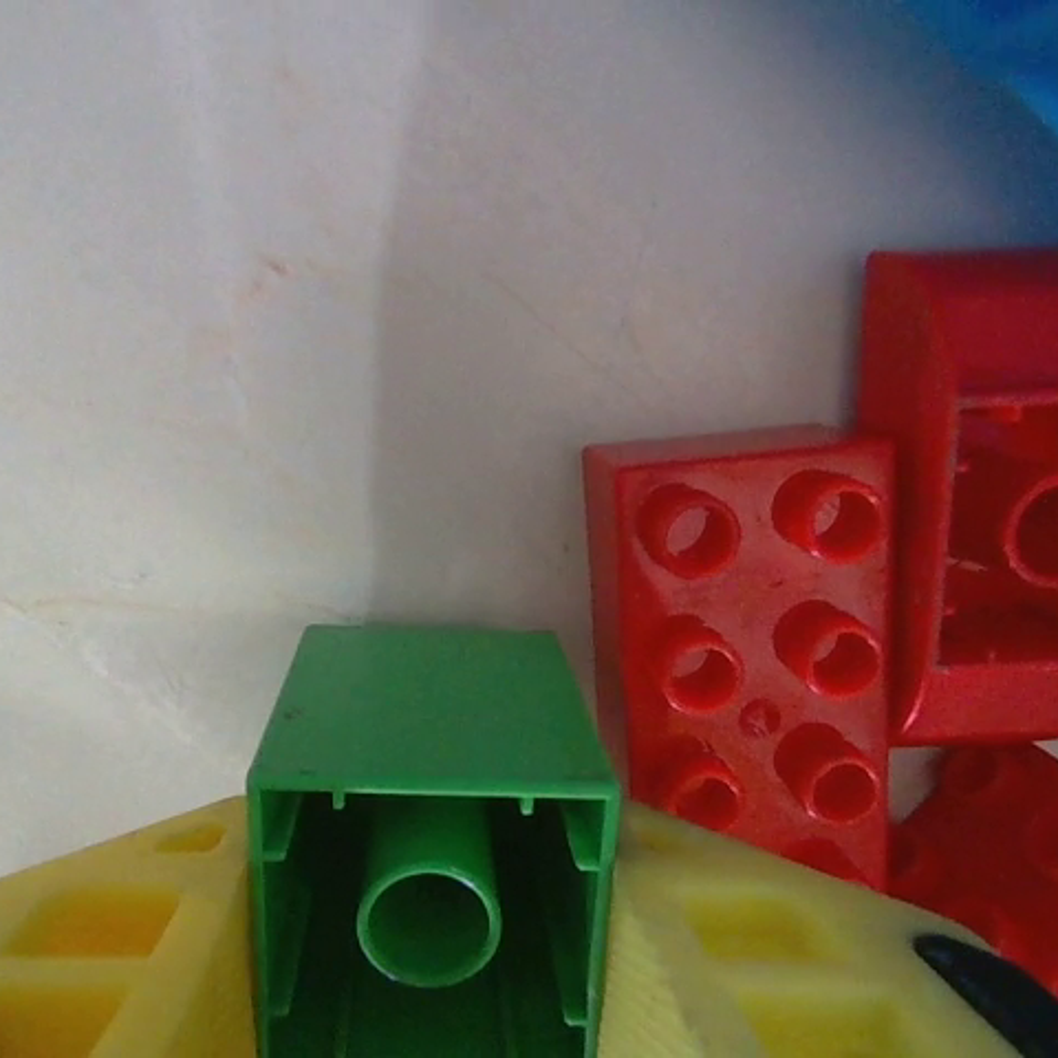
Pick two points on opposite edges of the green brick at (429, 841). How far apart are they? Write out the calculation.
Actual size: about 3.1 cm
Edges: (252, 841), (616, 841)
Apparent size = 616 - 252 = 364 px
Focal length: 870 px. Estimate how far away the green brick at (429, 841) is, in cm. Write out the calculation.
Depth = focal length * actual size / apparent size = 870 * 3.1 / 364 = 7.4 cm
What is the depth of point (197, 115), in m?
0.104
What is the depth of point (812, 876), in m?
0.073
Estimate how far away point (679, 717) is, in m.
0.101
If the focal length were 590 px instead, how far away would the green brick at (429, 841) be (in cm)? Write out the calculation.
Depth = focal length * actual size / apparent size = 590 * 3.1 / 364 = 5.0 cm
